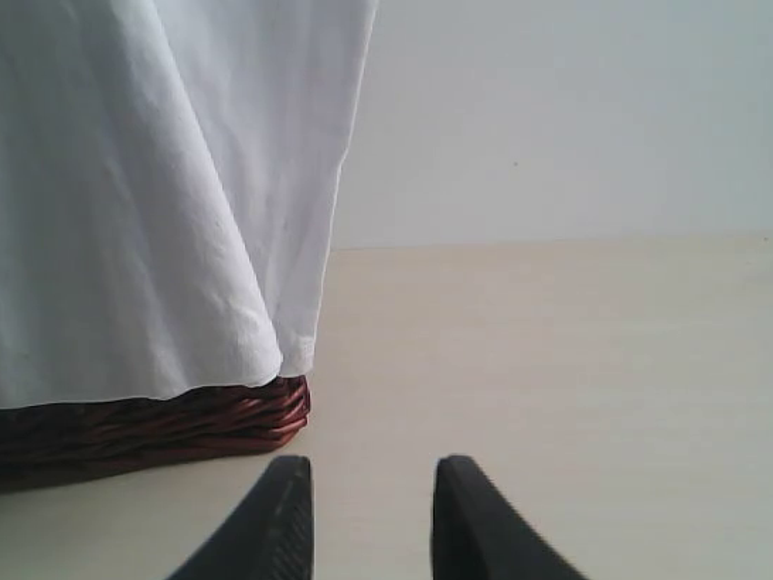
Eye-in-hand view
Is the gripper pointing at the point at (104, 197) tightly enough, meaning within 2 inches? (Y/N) N
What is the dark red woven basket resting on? The basket is resting on a pale, wood-look surface.
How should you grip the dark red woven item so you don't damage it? Close your fingers gently around a firm part of it so you don't crush or snag the woven strands.
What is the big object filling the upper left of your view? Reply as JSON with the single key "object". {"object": "white cloth"}
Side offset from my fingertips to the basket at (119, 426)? Left: 5.6 inches
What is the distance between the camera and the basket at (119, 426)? 16.2 inches
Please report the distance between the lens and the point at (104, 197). 11.0 inches
